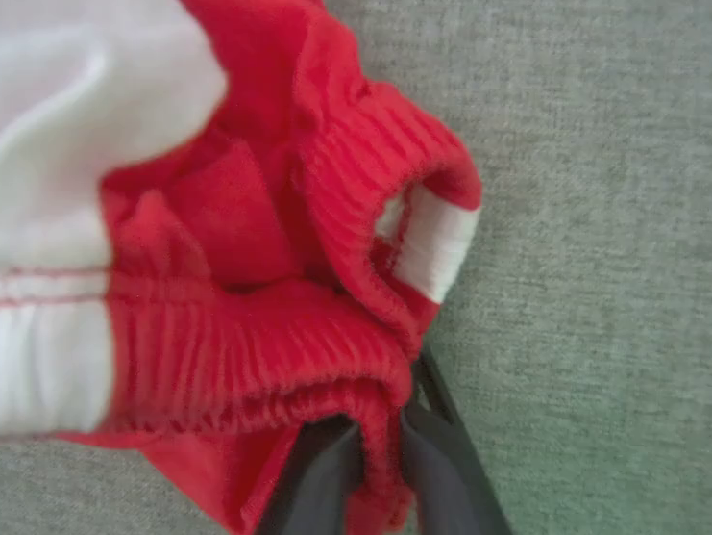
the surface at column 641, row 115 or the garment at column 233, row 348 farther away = surface at column 641, row 115
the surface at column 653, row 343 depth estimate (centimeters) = 9.1
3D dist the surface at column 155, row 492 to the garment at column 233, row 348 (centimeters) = 6.6
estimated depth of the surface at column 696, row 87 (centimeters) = 9.0
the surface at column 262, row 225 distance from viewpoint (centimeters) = 8.6
